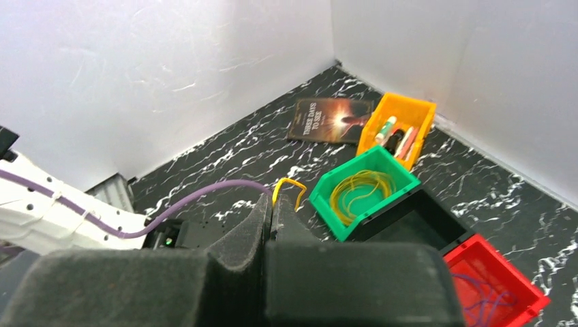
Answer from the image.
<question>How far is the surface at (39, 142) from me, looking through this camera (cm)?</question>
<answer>63.3 cm</answer>
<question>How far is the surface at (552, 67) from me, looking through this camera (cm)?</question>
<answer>48.7 cm</answer>
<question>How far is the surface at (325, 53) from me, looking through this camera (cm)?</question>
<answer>94.5 cm</answer>
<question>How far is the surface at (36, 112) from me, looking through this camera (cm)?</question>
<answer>59.6 cm</answer>
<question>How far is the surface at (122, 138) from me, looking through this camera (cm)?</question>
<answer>73.5 cm</answer>
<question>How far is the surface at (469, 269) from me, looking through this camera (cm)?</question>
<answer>51.0 cm</answer>
